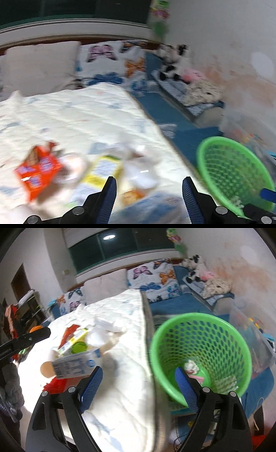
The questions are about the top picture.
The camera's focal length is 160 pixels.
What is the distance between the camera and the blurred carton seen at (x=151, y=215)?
approximately 6.1 inches
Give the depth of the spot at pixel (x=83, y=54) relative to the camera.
approximately 42.0 inches
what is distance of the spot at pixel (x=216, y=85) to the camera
approximately 44.5 inches
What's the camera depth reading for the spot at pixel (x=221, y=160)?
approximately 17.9 inches
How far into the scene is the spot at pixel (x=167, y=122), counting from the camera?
approximately 41.4 inches
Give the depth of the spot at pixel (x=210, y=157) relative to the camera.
approximately 17.6 inches
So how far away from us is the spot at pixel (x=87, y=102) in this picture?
approximately 19.4 inches
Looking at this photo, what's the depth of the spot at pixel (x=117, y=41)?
approximately 45.6 inches
